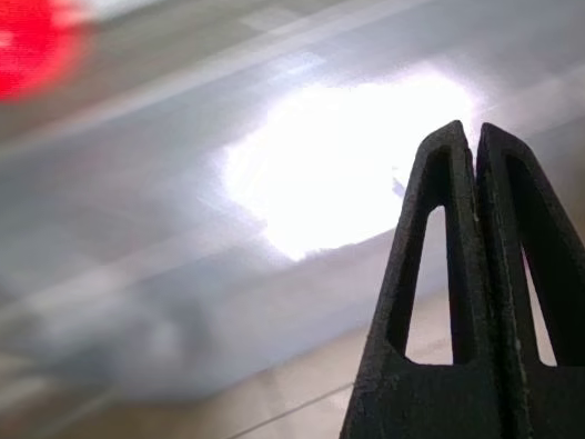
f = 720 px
### What's the z-distance of pixel <390, 17> from the camera?
Approximately 0.435 meters

### What is the Euclidean distance between pixel <390, 17> and pixel <140, 60>?
Approximately 0.154 meters

### i need the depth for pixel <96, 115>
Approximately 0.441 meters

